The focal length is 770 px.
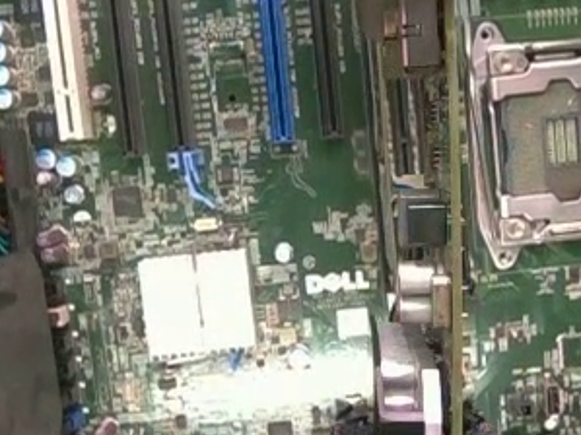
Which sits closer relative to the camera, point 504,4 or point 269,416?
point 504,4

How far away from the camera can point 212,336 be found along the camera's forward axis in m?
0.322

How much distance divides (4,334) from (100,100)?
3.94 inches

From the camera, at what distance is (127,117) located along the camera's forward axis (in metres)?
0.312

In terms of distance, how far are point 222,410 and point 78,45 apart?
16.1 centimetres

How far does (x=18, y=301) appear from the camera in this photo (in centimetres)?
28.1

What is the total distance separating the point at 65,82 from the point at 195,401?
0.462 ft

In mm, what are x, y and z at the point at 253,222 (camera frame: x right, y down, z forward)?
(-15, 2, 322)

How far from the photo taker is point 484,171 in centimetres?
30.8

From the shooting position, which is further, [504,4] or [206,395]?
[206,395]

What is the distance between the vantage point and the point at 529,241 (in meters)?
0.314

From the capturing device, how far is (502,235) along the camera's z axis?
0.315 metres

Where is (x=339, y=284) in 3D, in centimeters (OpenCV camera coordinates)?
(2.1, 2.8, 32.3)

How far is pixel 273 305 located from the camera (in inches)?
12.79

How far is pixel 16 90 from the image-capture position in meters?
0.318

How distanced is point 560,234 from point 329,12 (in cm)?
13.3

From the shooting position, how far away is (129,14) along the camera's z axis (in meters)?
0.313

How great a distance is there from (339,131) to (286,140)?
0.073ft

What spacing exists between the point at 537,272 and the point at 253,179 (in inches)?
4.99

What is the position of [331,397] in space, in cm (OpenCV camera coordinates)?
(1.8, 7.7, 32.9)
